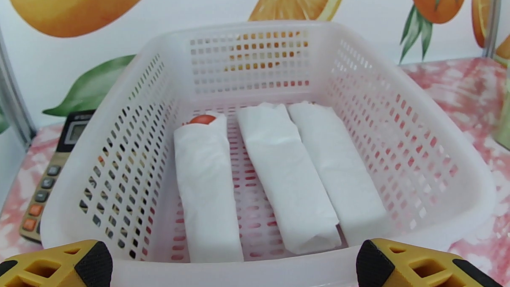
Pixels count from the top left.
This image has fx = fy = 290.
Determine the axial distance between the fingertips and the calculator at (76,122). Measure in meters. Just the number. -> 0.236
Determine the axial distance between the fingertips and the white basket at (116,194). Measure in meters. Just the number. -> 0.101
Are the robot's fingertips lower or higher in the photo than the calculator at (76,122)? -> Lower
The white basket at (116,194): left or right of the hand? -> left
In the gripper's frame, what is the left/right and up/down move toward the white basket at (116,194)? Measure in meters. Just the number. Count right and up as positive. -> -0.083, -0.065
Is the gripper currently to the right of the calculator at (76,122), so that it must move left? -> Yep
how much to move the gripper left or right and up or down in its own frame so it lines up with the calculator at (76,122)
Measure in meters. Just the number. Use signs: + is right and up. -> -0.185, -0.069
